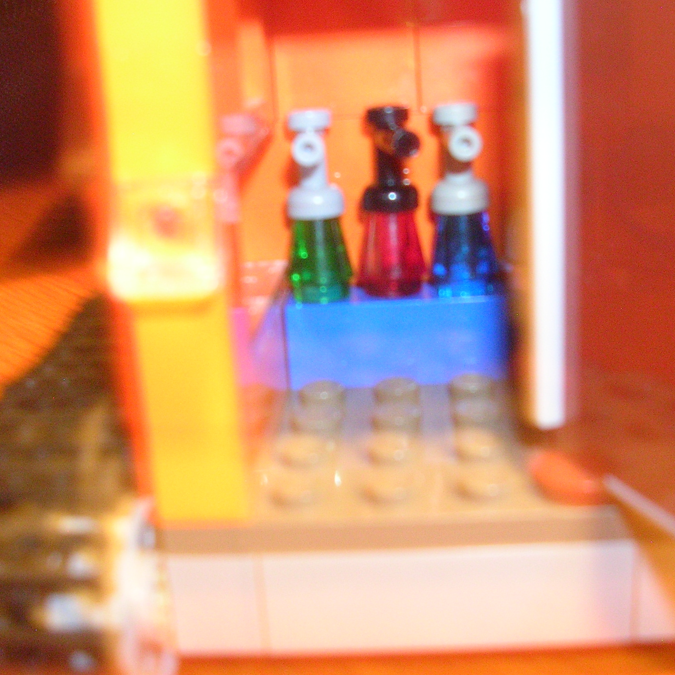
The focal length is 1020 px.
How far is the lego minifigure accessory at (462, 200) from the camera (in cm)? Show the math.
Edges: (442, 106), (469, 296)
Real size ≈ 2.1 cm
Size in the image = √((469 - 442)² + (296 - 106)²) = 192 px
Depth = focal length × real size / size in the image = 1020 × 2.1 / 192 = 11.2 cm
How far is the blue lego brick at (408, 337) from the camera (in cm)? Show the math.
Edges: (285, 342), (507, 330)
Real size ≈ 2.6 cm
Size in the image = √((507 - 285)² + (342 - 330)²) = 222 px
Depth = focal length × real size / size in the image = 1020 × 2.6 / 222 = 11.9 cm
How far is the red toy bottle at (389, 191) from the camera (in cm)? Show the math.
Edges: (398, 106), (390, 297)
Real size ≈ 2.1 cm
Size in the image = √((398 - 390)² + (297 - 106)²) = 191 px
Depth = focal length × real size / size in the image = 1020 × 2.1 / 191 = 11.2 cm
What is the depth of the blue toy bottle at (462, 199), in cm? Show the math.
Edges: (442, 105), (468, 296)
Real size ≈ 2.1 cm
Size in the image = √((468 - 442)² + (296 - 105)²) = 193 px
Depth = focal length × real size / size in the image = 1020 × 2.1 / 193 = 11.1 cm
